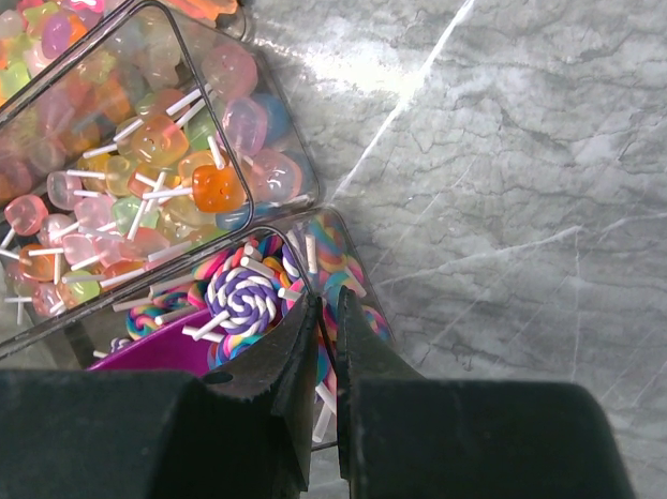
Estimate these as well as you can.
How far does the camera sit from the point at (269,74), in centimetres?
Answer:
18.3 centimetres
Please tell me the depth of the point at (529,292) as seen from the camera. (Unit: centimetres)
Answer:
16.7 centimetres
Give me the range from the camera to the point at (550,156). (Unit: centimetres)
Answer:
15.4 centimetres
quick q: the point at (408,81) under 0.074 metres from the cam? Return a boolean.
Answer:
false
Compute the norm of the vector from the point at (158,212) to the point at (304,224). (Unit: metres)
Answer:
0.082 metres
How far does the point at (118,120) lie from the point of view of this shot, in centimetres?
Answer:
20.0 centimetres
